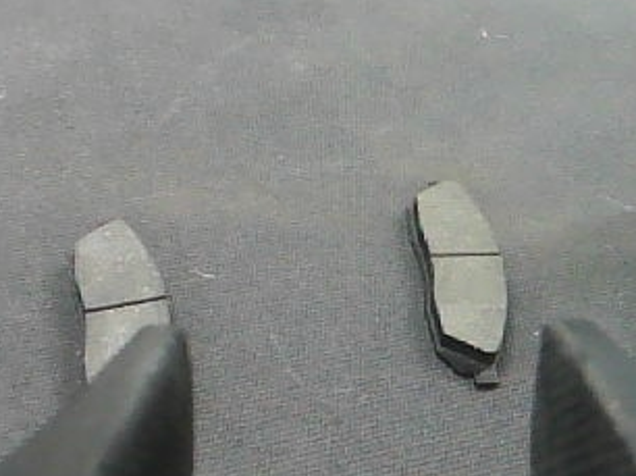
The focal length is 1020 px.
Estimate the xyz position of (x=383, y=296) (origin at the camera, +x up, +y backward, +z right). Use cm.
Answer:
(-2.5, -44.8, 2.8)

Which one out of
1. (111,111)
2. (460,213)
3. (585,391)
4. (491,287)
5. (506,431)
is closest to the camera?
(585,391)

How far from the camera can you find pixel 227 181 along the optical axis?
1.599ft

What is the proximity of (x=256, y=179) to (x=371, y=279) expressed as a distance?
79mm

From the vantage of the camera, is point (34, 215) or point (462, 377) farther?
point (34, 215)

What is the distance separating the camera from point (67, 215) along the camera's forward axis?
1.518 feet

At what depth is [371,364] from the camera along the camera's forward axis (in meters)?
0.423

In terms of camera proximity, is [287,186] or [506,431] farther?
[287,186]

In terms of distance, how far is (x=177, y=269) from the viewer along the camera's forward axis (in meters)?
0.447

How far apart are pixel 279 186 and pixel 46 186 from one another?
106 millimetres

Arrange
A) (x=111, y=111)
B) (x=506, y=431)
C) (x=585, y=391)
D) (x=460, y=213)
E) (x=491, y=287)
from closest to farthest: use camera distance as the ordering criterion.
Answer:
(x=585, y=391)
(x=506, y=431)
(x=491, y=287)
(x=460, y=213)
(x=111, y=111)

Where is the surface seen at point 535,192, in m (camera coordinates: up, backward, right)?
(0.022, -0.503, 0.107)

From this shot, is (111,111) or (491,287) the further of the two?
(111,111)

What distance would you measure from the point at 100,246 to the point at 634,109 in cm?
30.2

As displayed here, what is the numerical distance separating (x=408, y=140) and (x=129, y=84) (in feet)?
0.483

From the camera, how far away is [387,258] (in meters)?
0.463

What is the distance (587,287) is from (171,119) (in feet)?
0.716

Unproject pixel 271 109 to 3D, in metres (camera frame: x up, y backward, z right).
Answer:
(0.067, -0.528, -0.025)

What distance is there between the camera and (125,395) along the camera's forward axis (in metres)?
0.104

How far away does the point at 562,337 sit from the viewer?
0.377 ft

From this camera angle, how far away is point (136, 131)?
1.658 ft

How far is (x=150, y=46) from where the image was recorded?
0.555 m

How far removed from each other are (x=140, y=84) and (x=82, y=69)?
3.2 centimetres
